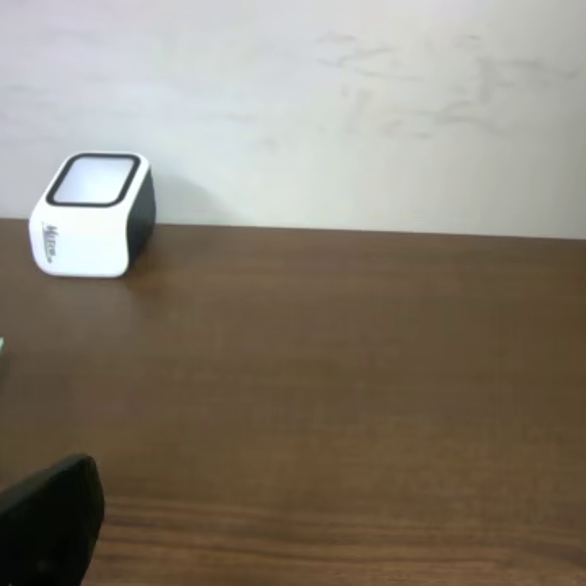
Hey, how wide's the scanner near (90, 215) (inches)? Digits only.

4.7

